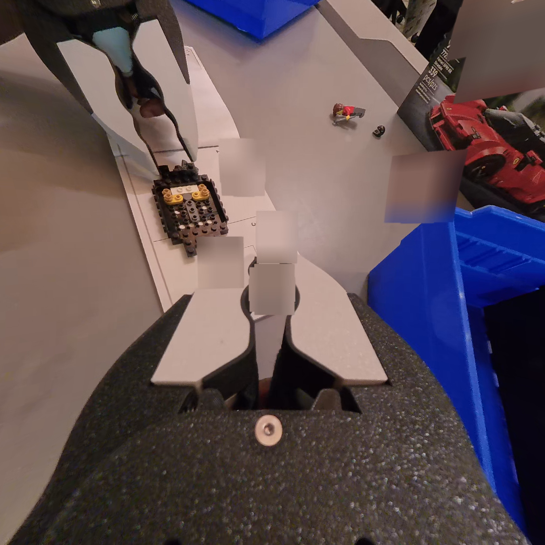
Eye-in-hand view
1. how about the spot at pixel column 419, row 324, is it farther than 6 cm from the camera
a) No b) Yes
b
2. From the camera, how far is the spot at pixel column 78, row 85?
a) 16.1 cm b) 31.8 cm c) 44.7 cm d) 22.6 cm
a
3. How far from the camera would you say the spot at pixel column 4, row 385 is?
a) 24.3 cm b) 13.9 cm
b
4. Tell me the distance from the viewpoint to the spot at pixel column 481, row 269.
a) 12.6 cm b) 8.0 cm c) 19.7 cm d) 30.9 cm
c
